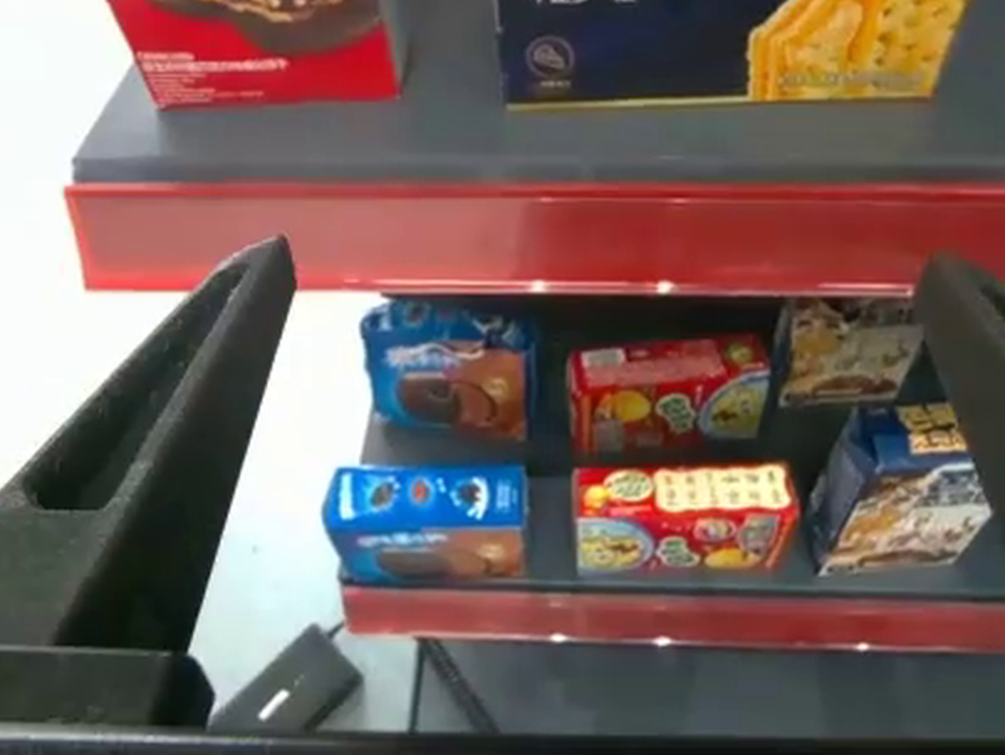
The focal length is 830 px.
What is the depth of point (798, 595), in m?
0.582
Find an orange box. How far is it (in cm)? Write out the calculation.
Position in the image: (669, 518)
Endpoints: (578, 521), (798, 515)
Apparent span = √((798 − 578)² + (521 − 515)²) = 220 px
Real span ≈ 14.7 cm
Depth = focal length × real span ÷ apparent span = 830 × 14.7 ÷ 220 = 55.5 cm
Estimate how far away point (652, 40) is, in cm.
28.3
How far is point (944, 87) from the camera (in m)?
0.312
